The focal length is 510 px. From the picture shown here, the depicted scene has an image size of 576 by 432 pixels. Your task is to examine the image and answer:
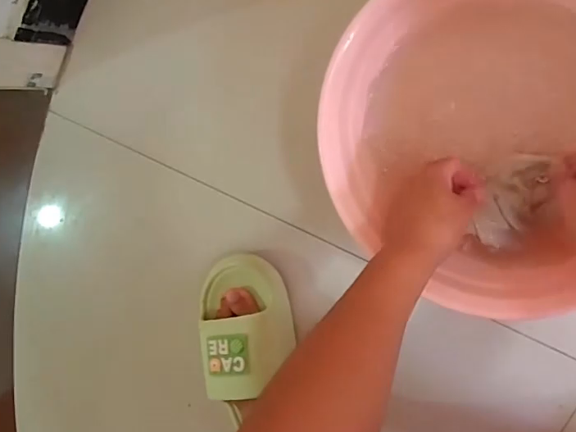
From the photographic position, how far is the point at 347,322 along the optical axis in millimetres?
306

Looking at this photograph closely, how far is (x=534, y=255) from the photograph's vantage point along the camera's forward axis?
1.383 feet

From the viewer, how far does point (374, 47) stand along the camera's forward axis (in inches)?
16.28

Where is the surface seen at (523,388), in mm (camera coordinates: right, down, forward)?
(254, 190, 485)

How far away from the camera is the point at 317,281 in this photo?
21.09 inches

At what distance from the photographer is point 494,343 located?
500 mm

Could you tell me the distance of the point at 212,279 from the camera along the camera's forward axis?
56.4 centimetres

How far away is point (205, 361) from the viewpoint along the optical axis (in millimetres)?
535

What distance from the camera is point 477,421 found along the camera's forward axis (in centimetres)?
51.4

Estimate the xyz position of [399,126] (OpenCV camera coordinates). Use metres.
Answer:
(0.100, -0.084, 0.460)

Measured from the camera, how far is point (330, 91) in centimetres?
41.6

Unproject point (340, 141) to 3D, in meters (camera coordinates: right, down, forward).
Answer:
(0.042, -0.063, 0.428)
